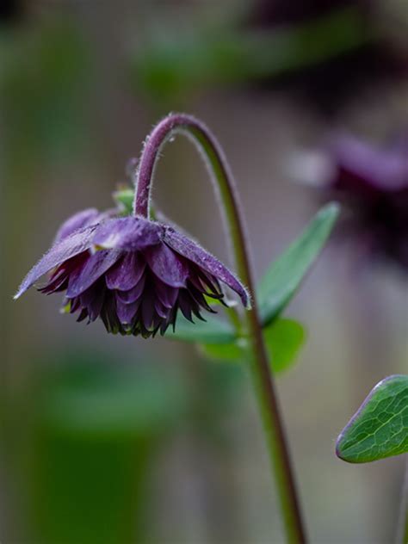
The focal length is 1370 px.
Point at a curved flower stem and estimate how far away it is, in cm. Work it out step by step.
Pixel: (244, 275)
Edges: (176, 114), (303, 540)
Apparent span = √((303 − 176)² + (540 − 114)²) = 445 px
Physical span ≈ 7.8 cm
Depth = focal length × physical span ÷ apparent span = 1370 × 7.8 ÷ 445 = 24.0 cm
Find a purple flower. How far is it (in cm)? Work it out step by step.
Pixel: (130, 273)
Edges: (39, 261), (245, 290)
Apparent span = √((245 − 39)² + (290 − 261)²) = 208 px
Physical span ≈ 3.4 cm
Depth = focal length × physical span ÷ apparent span = 1370 × 3.4 ÷ 208 = 22.4 cm
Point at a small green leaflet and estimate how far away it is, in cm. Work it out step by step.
Pixel: (293, 265)
Edges: (261, 318), (335, 204)
Apparent span = √((335 − 261)² + (318 − 204)²) = 136 px
Physical span ≈ 2.7 cm
Depth = focal length × physical span ÷ apparent span = 1370 × 2.7 ÷ 136 = 27.2 cm
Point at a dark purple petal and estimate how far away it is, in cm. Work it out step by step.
Pixel: (206, 262)
Edges: (165, 231), (250, 301)
Apparent span = √((250 − 165)² + (301 − 231)²) = 110 px
Physical span ≈ 1.8 cm
Depth = focal length × physical span ÷ apparent span = 1370 × 1.8 ÷ 110 = 22.4 cm
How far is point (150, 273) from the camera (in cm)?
22.5
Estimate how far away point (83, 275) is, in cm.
22.3
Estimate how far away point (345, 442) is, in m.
0.213
